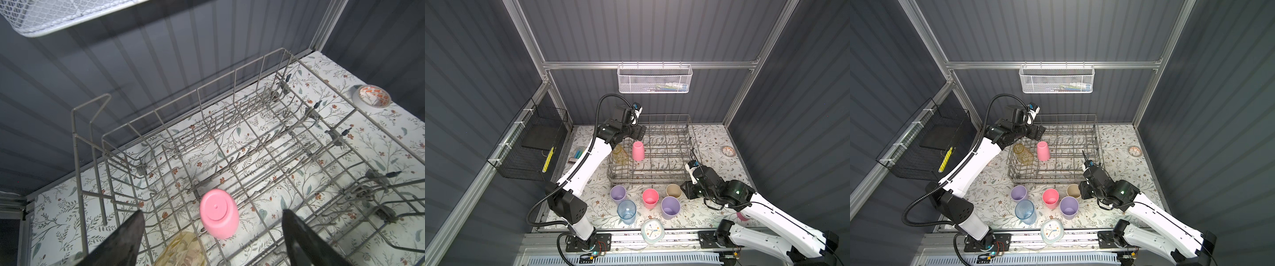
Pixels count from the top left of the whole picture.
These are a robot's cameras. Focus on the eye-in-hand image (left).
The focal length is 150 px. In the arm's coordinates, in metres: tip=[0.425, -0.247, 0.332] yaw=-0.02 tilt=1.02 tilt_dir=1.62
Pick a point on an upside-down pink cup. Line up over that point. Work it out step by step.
Upside-down pink cup: at (218, 213)
Going straight down, the gripper lands at: (222, 226)
Error right in the picture: about -0.005 m
Error up in the picture: about 0.018 m
Picture right, in the arm's axes = (cos(yaw), sin(yaw)) = (cos(-0.02), sin(-0.02)) = (1.000, -0.020)
Picture up, in the arm's axes = (-sin(yaw), cos(yaw)) = (0.020, 1.000)
Move = error right * picture right + error up * picture up = -0.005 * (1.000, -0.020) + 0.018 * (0.020, 1.000) = (-0.005, 0.018) m
New position = tip + move = (0.425, -0.247) + (-0.005, 0.018) = (0.420, -0.229) m
Distance to move = sqrt((-0.005)^2 + 0.018^2) = 0.019 m
Already lined up (within 0.02 m)? 0.019 < 0.02, so yes
